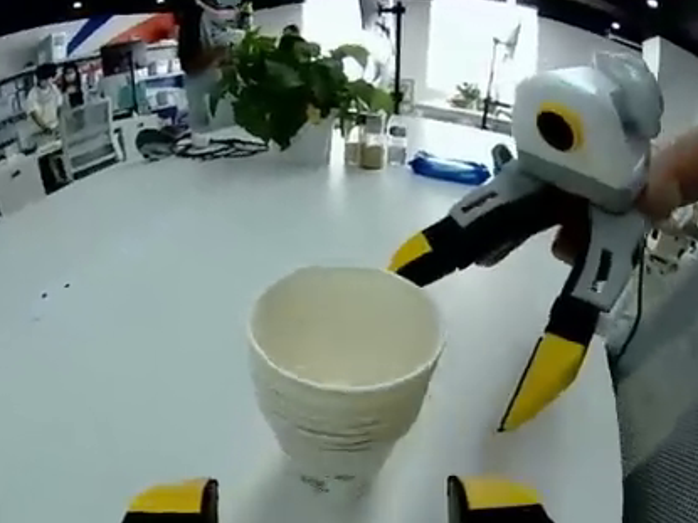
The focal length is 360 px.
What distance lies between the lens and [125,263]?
0.386 m

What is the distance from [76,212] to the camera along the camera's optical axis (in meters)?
0.555

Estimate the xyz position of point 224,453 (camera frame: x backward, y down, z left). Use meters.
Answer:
(-0.190, 0.119, 0.078)

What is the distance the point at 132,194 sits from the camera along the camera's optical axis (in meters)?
0.622

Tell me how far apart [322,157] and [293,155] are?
0.210 ft

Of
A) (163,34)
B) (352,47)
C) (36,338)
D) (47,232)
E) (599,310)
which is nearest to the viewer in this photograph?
(599,310)

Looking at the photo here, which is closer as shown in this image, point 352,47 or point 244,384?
point 244,384

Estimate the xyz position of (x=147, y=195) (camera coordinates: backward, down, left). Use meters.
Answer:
(-0.607, -0.140, 0.387)

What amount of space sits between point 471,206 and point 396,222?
0.992 ft

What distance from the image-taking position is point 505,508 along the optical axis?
0.071m

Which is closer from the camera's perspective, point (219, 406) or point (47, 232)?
point (219, 406)

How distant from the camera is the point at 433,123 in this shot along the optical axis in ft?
5.418

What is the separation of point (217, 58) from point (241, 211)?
1.194 m

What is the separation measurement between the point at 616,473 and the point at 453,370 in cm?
16.5

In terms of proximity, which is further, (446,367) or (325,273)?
(446,367)

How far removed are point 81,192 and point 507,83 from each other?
5385mm

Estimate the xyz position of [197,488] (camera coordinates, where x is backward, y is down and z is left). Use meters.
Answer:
(-0.079, 0.064, 0.043)

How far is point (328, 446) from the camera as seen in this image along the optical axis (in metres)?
0.115

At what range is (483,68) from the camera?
4557 millimetres

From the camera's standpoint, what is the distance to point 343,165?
2.533 feet

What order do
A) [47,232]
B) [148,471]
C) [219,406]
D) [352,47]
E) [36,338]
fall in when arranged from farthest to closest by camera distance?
[352,47] > [47,232] > [36,338] > [219,406] > [148,471]

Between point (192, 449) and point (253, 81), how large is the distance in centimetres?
65.2

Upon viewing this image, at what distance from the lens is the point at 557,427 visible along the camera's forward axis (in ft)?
0.706
